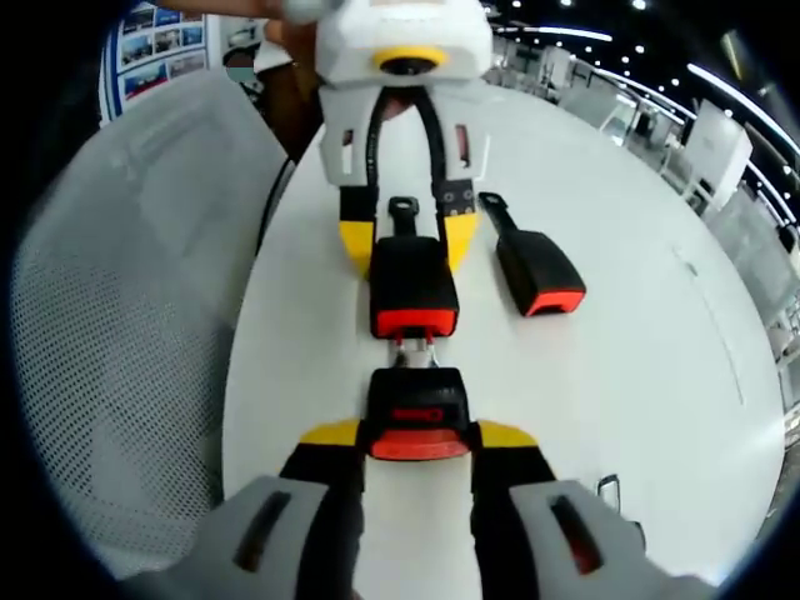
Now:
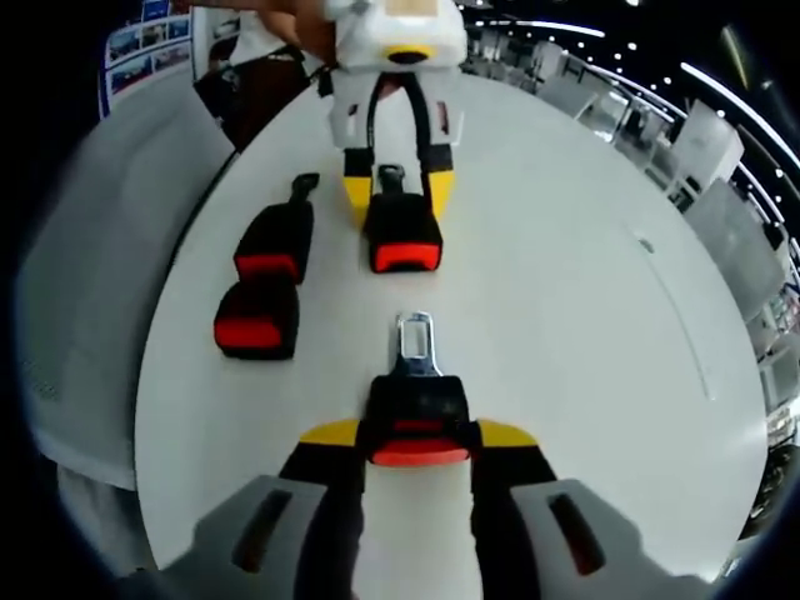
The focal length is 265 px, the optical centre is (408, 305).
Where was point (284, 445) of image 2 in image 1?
[464, 514]
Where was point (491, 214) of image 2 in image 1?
[588, 249]
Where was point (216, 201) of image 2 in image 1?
[287, 219]
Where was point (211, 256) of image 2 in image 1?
[304, 292]
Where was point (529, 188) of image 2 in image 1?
[603, 217]
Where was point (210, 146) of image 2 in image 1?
[264, 152]
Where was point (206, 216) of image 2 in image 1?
[278, 237]
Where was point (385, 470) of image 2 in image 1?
hidden
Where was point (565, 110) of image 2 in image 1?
[589, 120]
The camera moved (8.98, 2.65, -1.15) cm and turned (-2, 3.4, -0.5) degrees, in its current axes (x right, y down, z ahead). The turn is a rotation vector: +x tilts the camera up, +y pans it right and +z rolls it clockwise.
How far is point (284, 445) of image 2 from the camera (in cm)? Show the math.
Same point in image 1: (464, 514)
Lens distortion: too large to triangulate
Depth by eye: about 11.9 cm
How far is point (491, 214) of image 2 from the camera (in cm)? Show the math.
Same point in image 1: (588, 249)
Lens distortion: too large to triangulate
Depth by eye: about 24.4 cm
